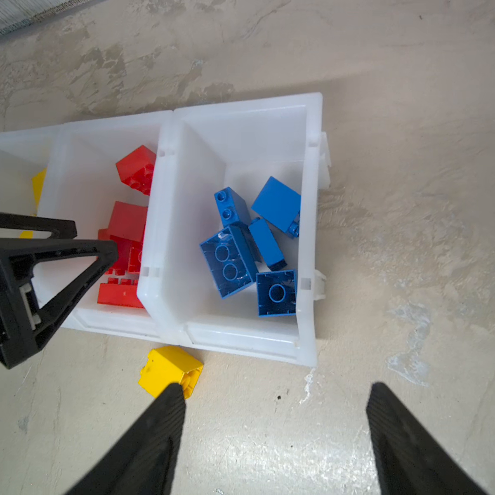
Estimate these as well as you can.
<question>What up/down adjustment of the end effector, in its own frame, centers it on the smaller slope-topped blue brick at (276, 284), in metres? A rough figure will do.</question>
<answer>down 0.03 metres</answer>
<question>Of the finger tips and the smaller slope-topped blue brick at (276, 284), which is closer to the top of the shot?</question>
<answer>the smaller slope-topped blue brick at (276, 284)</answer>
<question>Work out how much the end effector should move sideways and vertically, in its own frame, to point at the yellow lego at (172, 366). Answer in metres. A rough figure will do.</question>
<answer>left 0.09 metres / down 0.11 metres</answer>
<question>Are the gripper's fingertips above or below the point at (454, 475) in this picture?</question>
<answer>above</answer>
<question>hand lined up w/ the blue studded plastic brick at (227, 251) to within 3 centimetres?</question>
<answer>no</answer>
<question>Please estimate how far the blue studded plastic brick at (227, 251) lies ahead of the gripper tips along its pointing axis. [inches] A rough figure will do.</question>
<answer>about 6 inches</answer>
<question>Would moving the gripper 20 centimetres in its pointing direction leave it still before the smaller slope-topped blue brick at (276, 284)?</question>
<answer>no</answer>
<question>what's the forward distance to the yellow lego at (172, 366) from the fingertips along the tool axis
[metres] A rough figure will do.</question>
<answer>about 0.11 metres</answer>
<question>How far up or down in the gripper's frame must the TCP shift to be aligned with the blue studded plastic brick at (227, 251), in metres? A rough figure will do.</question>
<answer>down 0.02 metres</answer>
